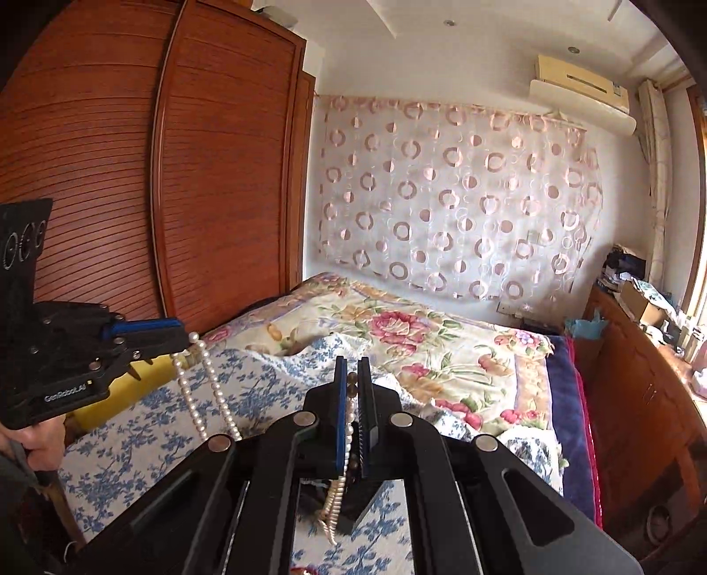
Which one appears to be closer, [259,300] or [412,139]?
[259,300]

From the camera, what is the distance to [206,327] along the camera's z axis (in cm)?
103.6

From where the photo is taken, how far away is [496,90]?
1336 millimetres

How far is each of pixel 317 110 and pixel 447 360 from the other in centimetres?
220.5

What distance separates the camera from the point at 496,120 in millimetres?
1427

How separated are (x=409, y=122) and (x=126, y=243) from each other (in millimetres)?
1947

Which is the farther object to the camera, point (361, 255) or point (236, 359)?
point (361, 255)

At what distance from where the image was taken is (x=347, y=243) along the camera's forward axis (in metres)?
2.287

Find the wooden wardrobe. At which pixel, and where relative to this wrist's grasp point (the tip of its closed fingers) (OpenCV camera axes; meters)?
(199,177), offset (-0.564, -0.482, 0.688)

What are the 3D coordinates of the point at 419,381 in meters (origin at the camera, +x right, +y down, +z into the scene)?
(0.229, 0.281, 0.876)

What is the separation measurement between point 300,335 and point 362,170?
4.992 feet

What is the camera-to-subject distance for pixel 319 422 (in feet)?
0.256

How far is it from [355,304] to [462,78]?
1852 millimetres

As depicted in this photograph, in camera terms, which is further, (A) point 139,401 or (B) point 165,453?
(A) point 139,401

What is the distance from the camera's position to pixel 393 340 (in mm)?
1137

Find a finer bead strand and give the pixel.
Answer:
(338,496)

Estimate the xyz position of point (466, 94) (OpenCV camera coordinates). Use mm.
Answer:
(844, -1497, 1453)

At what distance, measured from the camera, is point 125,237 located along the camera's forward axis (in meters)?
0.641

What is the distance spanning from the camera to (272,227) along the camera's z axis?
129.3 centimetres
